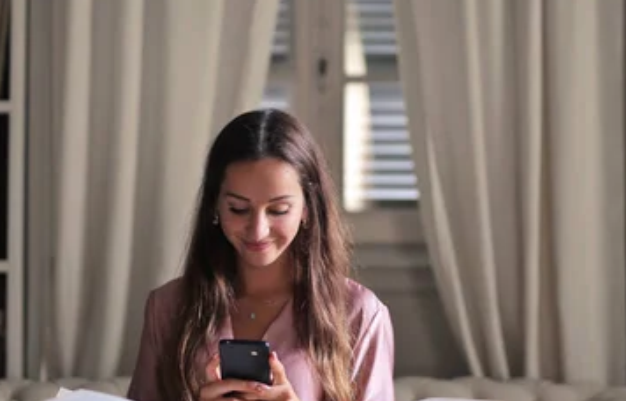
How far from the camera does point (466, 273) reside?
127 inches

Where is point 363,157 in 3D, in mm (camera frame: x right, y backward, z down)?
(138, -3414, -119)

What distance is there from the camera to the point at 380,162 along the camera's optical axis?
3427 millimetres

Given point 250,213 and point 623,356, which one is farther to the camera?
point 623,356

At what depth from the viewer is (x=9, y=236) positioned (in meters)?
3.08

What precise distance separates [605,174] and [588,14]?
0.41 meters

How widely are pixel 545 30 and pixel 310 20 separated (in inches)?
25.4

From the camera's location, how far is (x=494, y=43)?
3.19 meters

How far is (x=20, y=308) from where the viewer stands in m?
3.08

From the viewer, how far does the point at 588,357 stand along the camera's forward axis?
3.14 meters

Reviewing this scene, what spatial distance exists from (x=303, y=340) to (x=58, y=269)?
109cm

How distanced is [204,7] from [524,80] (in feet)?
2.75

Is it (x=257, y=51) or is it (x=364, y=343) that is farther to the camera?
(x=257, y=51)

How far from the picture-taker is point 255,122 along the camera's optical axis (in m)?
2.26

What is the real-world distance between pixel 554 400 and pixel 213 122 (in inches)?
43.6

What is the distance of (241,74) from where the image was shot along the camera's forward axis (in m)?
3.19

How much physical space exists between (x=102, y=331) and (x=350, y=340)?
3.38 feet

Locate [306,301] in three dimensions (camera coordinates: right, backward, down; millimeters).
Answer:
(-11, -2272, 186)

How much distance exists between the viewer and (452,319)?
3.19 metres

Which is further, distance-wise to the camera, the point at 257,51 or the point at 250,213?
the point at 257,51

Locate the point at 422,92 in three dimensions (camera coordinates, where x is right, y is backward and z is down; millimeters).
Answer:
(283, -3205, -279)
